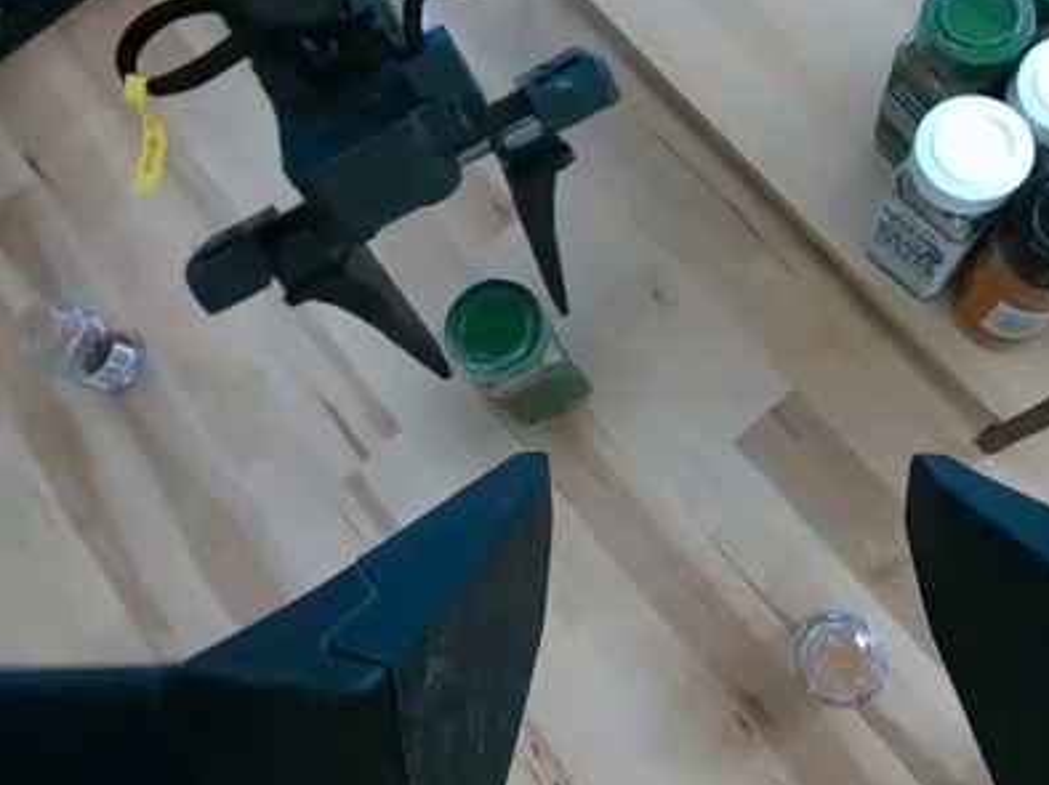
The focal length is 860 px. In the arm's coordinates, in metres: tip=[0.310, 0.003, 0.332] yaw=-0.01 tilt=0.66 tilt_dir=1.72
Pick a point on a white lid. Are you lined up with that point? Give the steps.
White lid: at (970, 163)
Spot straight below the gripper: (757, 573)
Offset right in the picture ≈ 0.086 m
Offset up in the picture ≈ 0.146 m
Picture right, in the arm's axes = (cos(yaw), sin(yaw)) = (cos(-0.01), sin(-0.01)) = (1.000, -0.010)
Picture up, in the arm's axes = (-sin(yaw), cos(yaw)) = (0.010, 1.000)
Move = offset right × picture right + offset up × picture up = 0.086 × (1.000, -0.010) + 0.146 × (0.010, 1.000) = (0.087, 0.145) m
New position = tip + move = (0.310, 0.003) + (0.087, 0.145) = (0.397, 0.148) m
Distance to move = √(0.087² + 0.145²) = 0.169 m
Lined up (within 0.02 m)? 0.169 ≥ 0.02, so no
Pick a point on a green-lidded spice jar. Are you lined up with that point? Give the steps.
Green-lidded spice jar: at (959, 54)
Spot straight below the gripper: (757, 573)
Offset right in the picture ≈ 0.087 m
Offset up in the picture ≈ 0.194 m
Picture right, in the arm's axes = (cos(yaw), sin(yaw)) = (cos(-0.01), sin(-0.01)) = (1.000, -0.010)
Picture up, in the arm's axes = (-sin(yaw), cos(yaw)) = (0.010, 1.000)
Move = offset right × picture right + offset up × picture up = 0.087 × (1.000, -0.010) + 0.194 × (0.010, 1.000) = (0.089, 0.193) m
New position = tip + move = (0.310, 0.003) + (0.089, 0.193) = (0.399, 0.196) m
Distance to move = √(0.089² + 0.193²) = 0.213 m
Lined up (within 0.02 m)? 0.213 ≥ 0.02, so no
